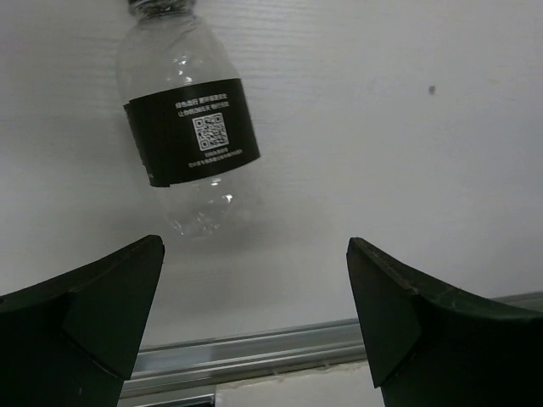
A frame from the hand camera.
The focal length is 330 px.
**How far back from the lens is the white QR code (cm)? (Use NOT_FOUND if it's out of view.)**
15 centimetres

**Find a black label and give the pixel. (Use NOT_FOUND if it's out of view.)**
(161, 140)

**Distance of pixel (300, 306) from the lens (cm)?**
29 centimetres

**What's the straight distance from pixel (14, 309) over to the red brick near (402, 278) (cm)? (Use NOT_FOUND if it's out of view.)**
NOT_FOUND

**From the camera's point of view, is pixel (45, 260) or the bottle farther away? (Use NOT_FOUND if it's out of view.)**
Pixel (45, 260)

